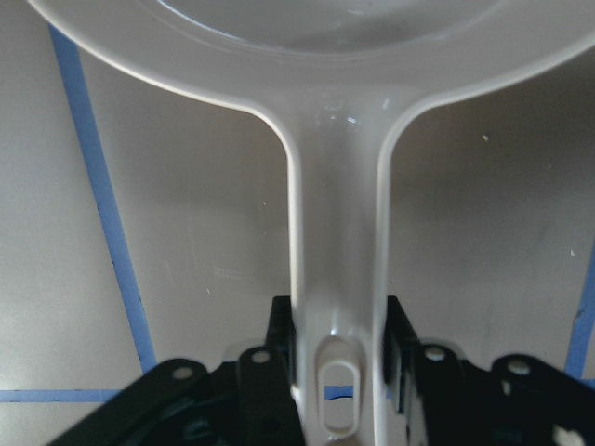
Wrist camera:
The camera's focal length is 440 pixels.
Which one is more in the foreground, the surface at x=51, y=61 or the surface at x=31, y=281? Tell me briefly. -> The surface at x=51, y=61 sits closer.
What's the depth to the surface at x=136, y=367? Tell me briefly. -> Roughly 0.246 m.
Taking depth into account, what's the distance between the surface at x=31, y=281 and the surface at x=581, y=303? Tell me briefly. -> Somewhere around 0.284 m.
If I'm looking through this camera, how far away is the surface at x=581, y=303? Tell me briefly. -> I'd say 0.222 m.
how far the surface at x=109, y=343 from the surface at x=141, y=295
Tell me briefly. -> The distance is about 0.039 m.
Range to the surface at x=204, y=349? Tell me briefly. -> I'd say 0.240 m.
i need the depth for the surface at x=109, y=343
Tell me briefly. -> 0.240 m.
